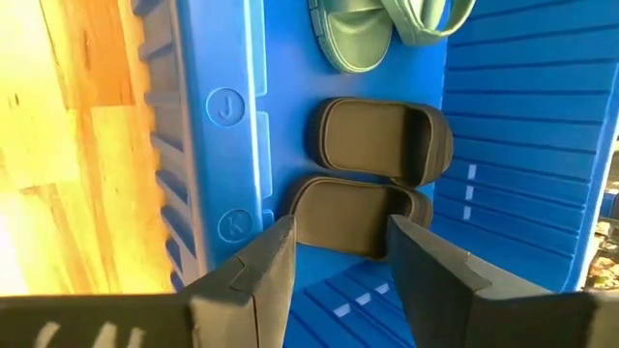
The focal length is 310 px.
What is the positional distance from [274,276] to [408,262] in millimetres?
38

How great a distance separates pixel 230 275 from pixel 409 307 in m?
0.05

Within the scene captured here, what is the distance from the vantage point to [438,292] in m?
0.07

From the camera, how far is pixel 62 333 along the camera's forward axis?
37 millimetres

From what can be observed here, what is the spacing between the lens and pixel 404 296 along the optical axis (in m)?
0.09

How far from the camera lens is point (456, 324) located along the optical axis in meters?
0.06

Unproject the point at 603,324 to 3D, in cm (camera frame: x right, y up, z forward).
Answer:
(3.4, -1.7, 3.6)

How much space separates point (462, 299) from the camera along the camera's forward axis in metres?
0.06

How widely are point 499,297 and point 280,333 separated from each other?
0.05m

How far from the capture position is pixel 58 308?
0.117 feet

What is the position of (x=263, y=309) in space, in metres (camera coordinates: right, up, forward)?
(-0.010, -0.027, 0.064)

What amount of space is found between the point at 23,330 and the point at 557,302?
6.6cm

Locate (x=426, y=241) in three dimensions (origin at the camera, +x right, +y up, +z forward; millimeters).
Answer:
(30, -17, 83)

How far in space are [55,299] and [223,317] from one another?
20mm

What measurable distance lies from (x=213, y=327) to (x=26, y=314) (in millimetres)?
21

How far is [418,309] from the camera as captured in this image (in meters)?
0.08

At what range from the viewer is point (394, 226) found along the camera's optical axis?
0.10 metres

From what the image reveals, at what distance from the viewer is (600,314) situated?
0.118ft
